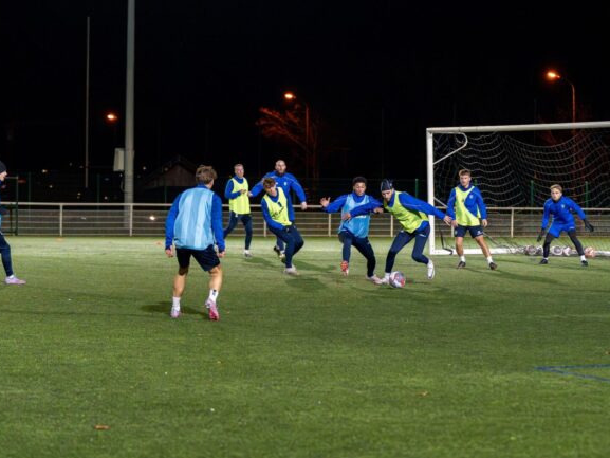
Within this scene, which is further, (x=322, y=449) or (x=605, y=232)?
(x=605, y=232)

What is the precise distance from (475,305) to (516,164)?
2003cm

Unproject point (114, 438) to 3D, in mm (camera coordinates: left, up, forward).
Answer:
(1038, -1142, 5082)

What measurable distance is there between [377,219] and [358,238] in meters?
22.4

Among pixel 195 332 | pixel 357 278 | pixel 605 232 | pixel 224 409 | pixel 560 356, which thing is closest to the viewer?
pixel 224 409

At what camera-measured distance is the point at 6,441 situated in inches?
197

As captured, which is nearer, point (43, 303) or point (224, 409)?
point (224, 409)

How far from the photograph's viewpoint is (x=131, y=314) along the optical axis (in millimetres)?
10765

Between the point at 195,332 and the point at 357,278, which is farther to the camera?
the point at 357,278

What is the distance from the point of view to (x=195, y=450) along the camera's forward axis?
191 inches

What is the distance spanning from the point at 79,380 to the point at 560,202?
15.8 m

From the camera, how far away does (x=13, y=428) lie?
5.28 metres

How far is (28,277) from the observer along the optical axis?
15.7 meters

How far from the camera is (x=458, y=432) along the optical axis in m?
5.21

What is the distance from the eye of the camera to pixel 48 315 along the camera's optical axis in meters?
10.6

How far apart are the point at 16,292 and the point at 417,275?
7.13 metres

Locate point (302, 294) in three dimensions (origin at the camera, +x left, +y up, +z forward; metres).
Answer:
(0.03, -0.94, 13.27)

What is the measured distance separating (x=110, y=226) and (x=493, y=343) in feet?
94.4

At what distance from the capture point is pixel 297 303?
12135 mm

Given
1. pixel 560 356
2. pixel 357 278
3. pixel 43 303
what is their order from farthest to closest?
pixel 357 278 > pixel 43 303 > pixel 560 356

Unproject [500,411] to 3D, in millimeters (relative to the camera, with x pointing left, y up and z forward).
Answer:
(-1205, -1126, 5710)

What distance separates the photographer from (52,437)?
16.8 feet

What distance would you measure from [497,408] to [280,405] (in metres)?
1.36
